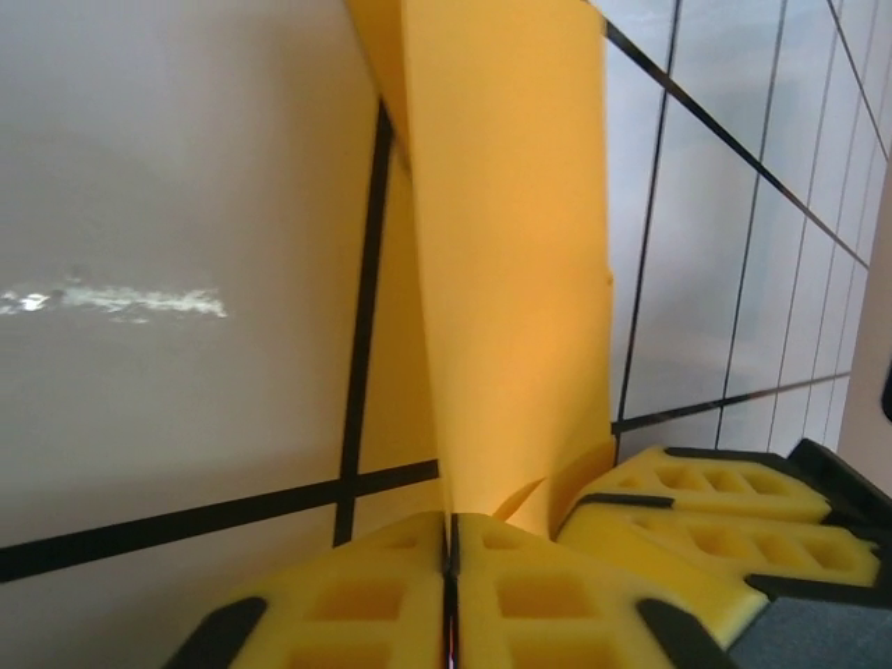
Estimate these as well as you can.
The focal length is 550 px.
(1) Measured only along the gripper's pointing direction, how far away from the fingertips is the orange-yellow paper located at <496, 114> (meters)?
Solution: roughly 0.041 m
